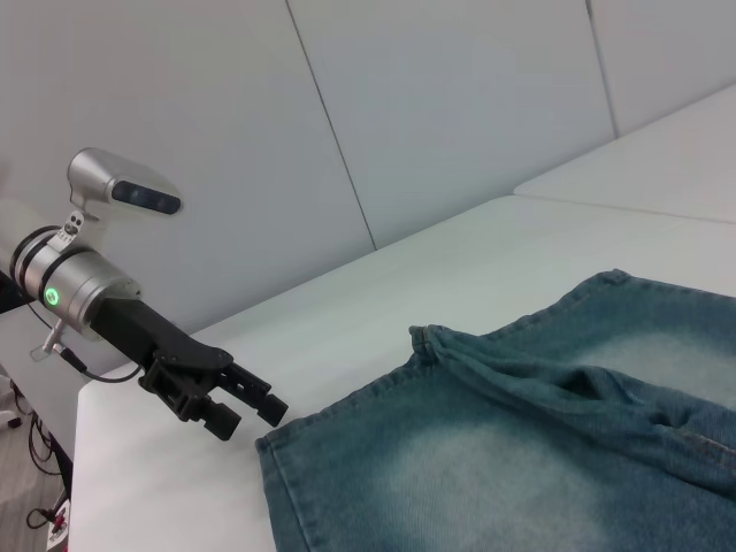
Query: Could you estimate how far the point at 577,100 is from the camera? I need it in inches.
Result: I'd estimate 38.1 inches.
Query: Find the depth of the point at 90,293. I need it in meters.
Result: Approximately 0.527 meters.
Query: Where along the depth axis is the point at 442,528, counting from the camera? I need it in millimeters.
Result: 377 millimeters.
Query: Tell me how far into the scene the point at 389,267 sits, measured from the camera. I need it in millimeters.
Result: Its depth is about 828 millimeters.
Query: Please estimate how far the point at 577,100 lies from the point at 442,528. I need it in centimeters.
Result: ~74.3 centimeters
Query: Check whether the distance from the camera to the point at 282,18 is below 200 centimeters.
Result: yes
